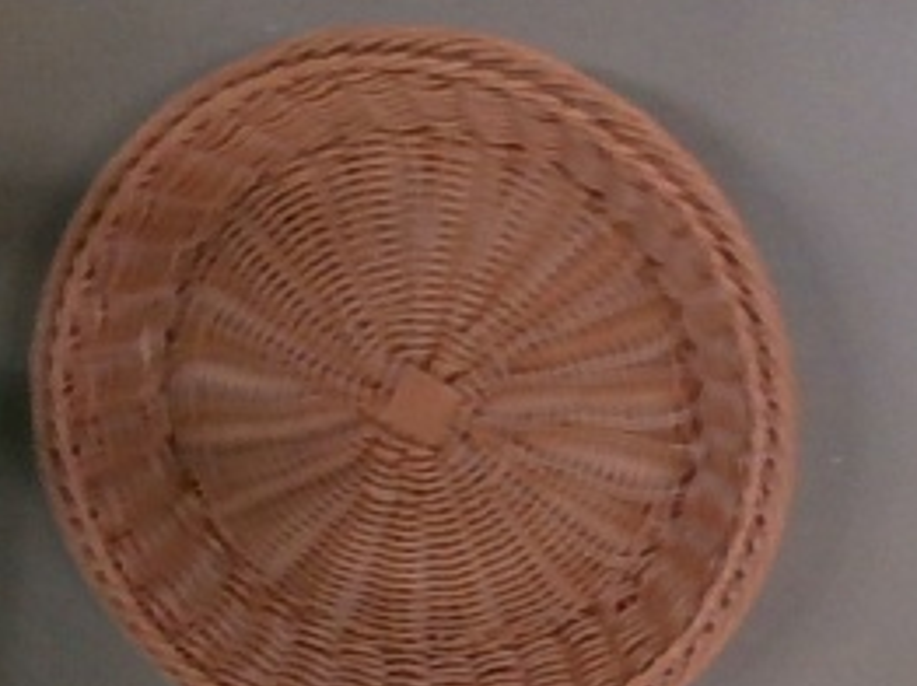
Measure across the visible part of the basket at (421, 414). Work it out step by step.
True size ≈ 28.8 cm
Opposite edges: (36, 404), (792, 404)
Size in pixels = 792 − 36 = 756 px
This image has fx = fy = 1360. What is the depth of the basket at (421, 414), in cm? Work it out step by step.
Distance = focal length × true size / size in pixels = 1360 × 28.8 / 756 = 51.8 cm
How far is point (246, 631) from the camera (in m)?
0.567
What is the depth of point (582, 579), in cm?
56.3
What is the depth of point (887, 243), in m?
0.530
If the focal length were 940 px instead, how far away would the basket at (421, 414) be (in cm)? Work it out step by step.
Distance = focal length × true size / size in pixels = 940 × 28.8 / 756 = 35.8 cm
